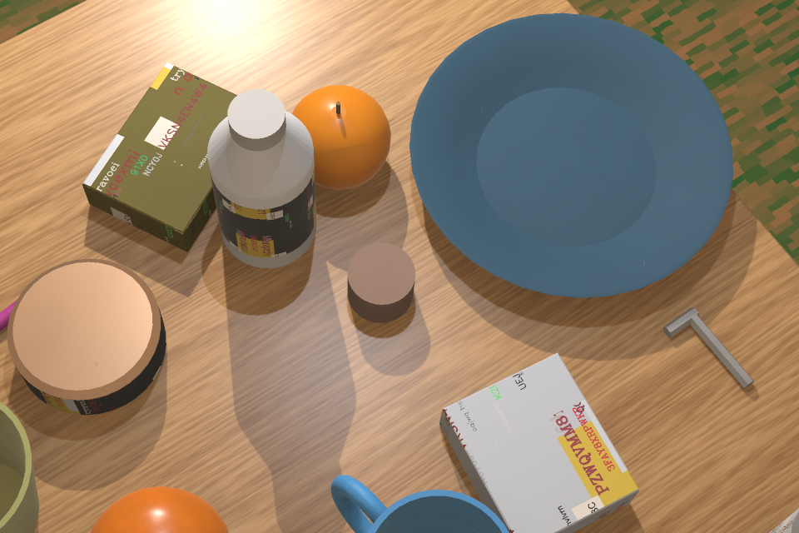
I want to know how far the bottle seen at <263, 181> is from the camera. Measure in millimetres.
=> 726 mm
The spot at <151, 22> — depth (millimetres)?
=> 884 mm
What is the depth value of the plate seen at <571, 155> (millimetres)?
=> 850 mm
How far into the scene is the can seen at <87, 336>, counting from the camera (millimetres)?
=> 754 mm
